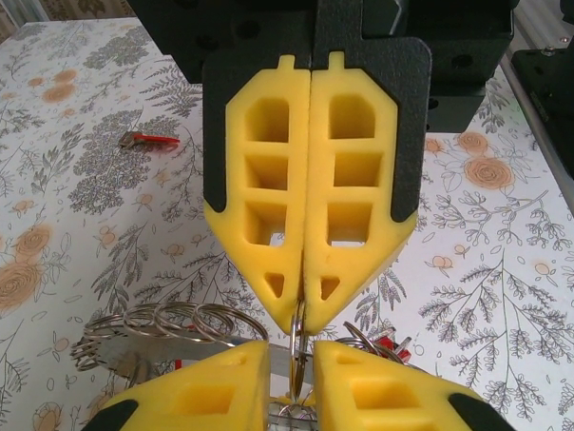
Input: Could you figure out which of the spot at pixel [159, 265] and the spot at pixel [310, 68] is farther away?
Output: spot at pixel [159, 265]
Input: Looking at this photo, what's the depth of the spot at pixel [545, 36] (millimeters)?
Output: 450
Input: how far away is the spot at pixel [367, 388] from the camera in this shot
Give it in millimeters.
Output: 71
